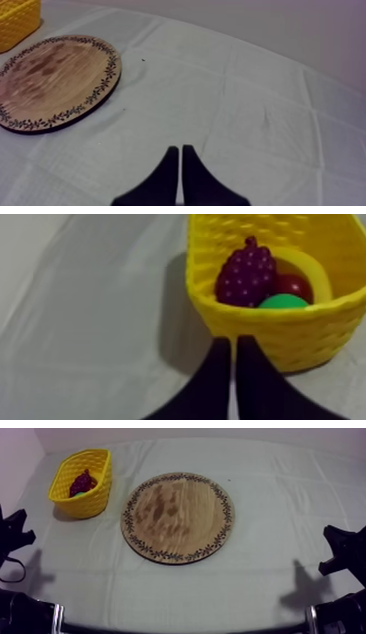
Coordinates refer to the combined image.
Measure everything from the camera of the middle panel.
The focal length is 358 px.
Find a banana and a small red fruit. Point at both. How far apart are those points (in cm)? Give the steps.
Banana: pixel (306, 269), depth ≈ 42.4 cm
Small red fruit: pixel (292, 285), depth ≈ 38.9 cm
Difference across the image ≈ 2.9 cm
Depth difference = 42.4 − 38.9 = 3.5 cm
Distance = √(difference across the image² + depth difference²) = √(2.9² + 3.5²) = 4.5 cm
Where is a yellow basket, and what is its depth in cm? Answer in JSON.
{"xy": [283, 331], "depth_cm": 27.8}
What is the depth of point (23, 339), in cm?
41.8
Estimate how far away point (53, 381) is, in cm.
36.1
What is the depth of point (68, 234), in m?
0.625
